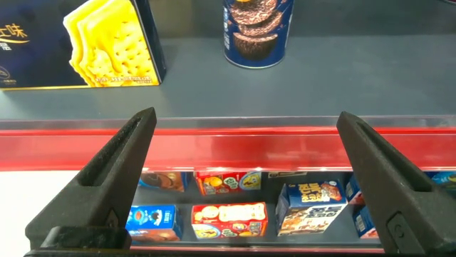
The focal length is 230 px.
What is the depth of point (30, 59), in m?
0.19
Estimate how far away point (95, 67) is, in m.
0.20
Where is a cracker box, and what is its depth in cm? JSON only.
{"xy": [93, 43], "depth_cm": 18.2}
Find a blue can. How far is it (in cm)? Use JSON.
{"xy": [257, 36], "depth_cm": 19.8}
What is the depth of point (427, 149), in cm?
18.7
